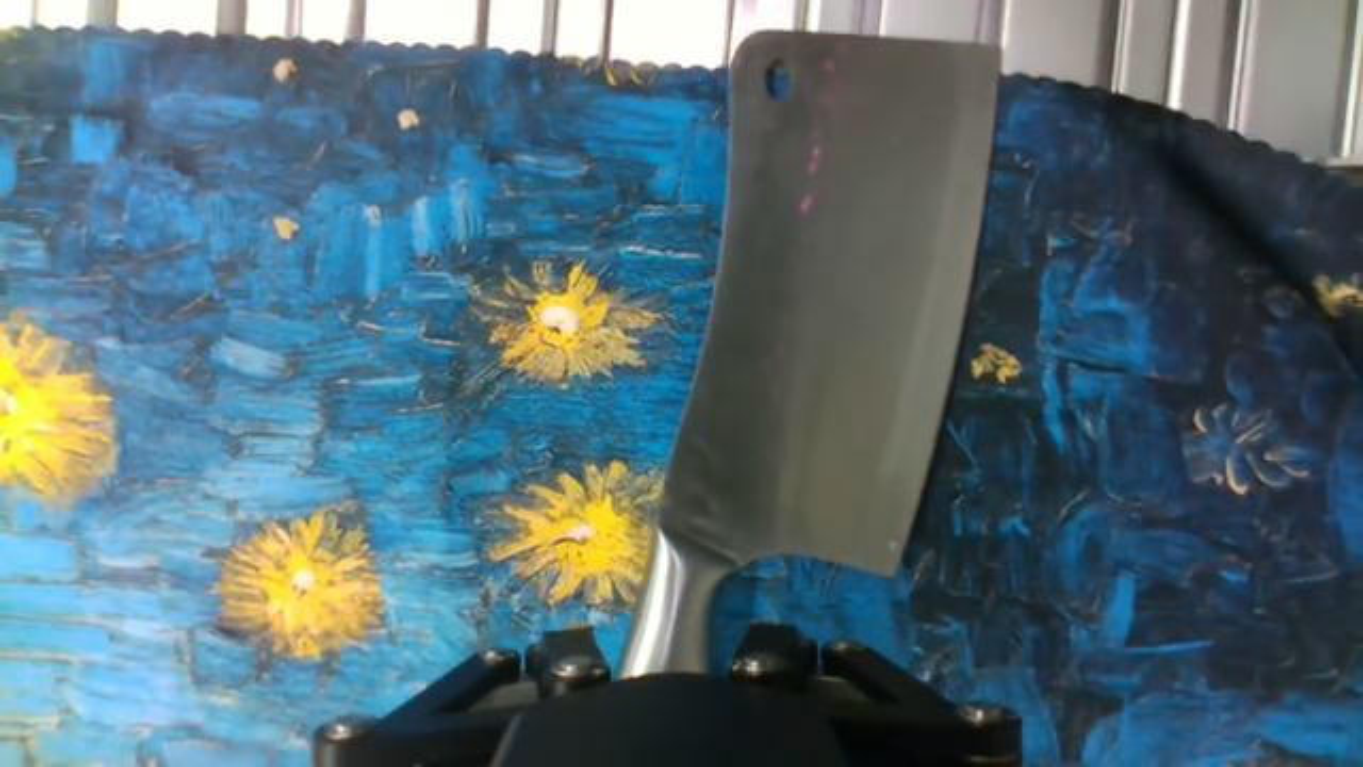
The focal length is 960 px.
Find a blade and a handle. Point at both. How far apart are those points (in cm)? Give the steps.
Blade: pixel (840, 299), depth ≈ 30.9 cm
Handle: pixel (665, 608), depth ≈ 30.2 cm
Gap across the image ≈ 11.2 cm
Depth gap = 30.9 - 30.2 = 0.7 cm
Total distance = √(gap across the image² + depth gap²) = √(11.2² + 0.7²) = 11.2 cm
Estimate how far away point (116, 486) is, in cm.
30.9
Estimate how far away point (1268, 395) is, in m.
0.317
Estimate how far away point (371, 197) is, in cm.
30.6
